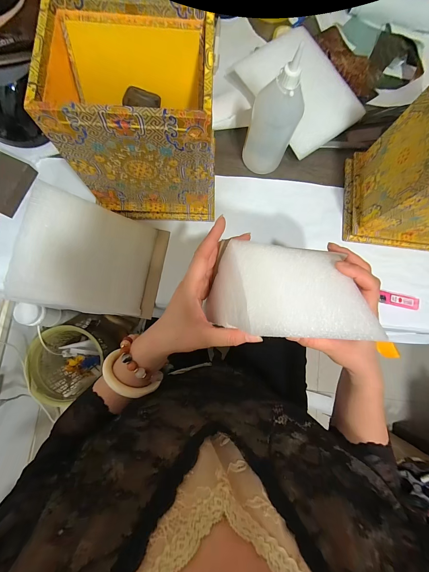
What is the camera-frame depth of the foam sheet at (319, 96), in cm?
47.9
